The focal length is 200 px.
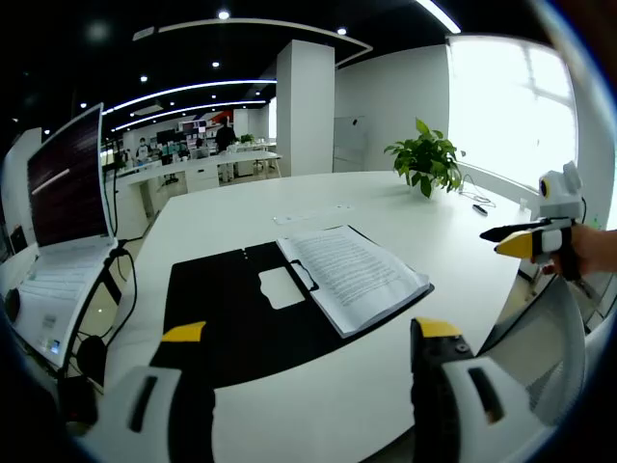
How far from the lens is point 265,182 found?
3.067 feet

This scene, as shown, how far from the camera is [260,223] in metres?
0.544

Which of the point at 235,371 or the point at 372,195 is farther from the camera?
the point at 372,195

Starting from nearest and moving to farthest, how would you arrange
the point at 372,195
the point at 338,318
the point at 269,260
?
the point at 338,318 < the point at 269,260 < the point at 372,195

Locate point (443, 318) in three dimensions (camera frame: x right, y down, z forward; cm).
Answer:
(21.9, 14.3, 25.8)

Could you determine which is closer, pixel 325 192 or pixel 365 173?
pixel 325 192

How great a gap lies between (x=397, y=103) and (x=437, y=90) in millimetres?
625

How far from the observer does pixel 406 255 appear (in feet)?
1.385

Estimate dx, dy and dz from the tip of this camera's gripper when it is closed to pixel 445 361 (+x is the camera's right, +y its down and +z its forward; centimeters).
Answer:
(5.0, -0.7, -6.1)

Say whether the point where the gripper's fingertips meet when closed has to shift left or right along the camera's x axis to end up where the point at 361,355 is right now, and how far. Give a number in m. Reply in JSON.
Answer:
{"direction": "right", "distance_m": 0.062}

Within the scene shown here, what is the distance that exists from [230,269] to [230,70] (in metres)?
5.430

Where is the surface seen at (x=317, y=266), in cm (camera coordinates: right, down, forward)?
(1.3, 6.5, 37.1)

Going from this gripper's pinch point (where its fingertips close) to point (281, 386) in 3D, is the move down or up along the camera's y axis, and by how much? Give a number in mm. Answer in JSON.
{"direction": "down", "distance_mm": 120}

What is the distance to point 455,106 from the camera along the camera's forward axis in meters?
1.550

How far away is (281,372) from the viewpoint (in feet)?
0.653

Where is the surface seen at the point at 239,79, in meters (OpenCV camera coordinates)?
(-1.870, -4.001, 3.989)

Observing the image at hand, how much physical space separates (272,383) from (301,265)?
0.221 metres

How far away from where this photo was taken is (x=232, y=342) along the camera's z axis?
23.0cm

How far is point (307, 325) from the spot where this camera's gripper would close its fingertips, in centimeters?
16.7

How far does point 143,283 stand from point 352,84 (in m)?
3.553

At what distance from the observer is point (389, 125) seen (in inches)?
92.56

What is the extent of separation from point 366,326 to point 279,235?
0.301 metres

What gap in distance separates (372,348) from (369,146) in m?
2.958

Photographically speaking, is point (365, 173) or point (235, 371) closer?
point (235, 371)

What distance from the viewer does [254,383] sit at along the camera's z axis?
0.181 m

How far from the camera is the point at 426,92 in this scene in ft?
5.783

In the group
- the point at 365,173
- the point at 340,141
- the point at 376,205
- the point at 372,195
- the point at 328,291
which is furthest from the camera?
the point at 340,141
